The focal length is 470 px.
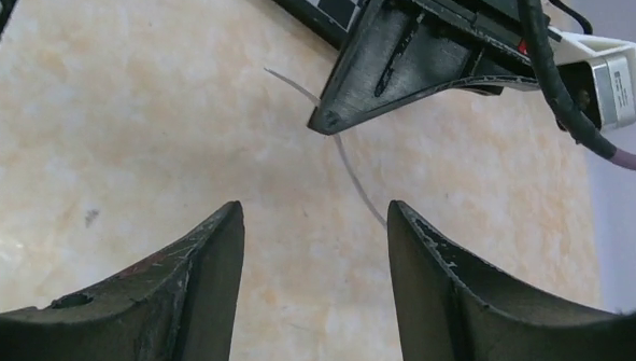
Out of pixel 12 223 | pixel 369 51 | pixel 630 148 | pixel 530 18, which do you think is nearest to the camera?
pixel 530 18

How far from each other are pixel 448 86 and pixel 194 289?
0.185m

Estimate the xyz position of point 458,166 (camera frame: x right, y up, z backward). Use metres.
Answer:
(0.153, 0.015, -0.501)

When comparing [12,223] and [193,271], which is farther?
[12,223]

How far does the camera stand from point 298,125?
1.285 ft

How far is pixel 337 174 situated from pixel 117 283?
0.321 m

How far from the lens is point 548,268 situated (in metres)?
0.555

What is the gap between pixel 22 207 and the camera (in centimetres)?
26.9

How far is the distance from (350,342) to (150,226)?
18.0 centimetres

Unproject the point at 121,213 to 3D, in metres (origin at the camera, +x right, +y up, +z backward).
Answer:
(-0.124, -0.021, -0.298)

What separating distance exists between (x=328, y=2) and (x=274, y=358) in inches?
11.81

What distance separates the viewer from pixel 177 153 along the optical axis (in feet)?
1.072

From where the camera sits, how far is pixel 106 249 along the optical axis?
0.949 feet

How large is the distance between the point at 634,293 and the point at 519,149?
25.4 cm

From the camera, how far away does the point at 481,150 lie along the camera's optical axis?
0.532 metres

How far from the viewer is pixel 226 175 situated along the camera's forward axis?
0.345m

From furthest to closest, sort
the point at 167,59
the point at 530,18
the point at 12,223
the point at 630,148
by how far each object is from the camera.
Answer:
the point at 630,148
the point at 167,59
the point at 12,223
the point at 530,18

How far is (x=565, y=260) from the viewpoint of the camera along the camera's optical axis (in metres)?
0.581

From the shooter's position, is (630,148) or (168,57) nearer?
(168,57)

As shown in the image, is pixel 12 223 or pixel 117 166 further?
pixel 117 166

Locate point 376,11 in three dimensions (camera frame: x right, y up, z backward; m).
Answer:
(0.029, 0.083, -0.223)

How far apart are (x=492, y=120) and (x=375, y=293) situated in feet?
0.933

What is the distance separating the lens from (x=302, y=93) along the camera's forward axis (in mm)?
402
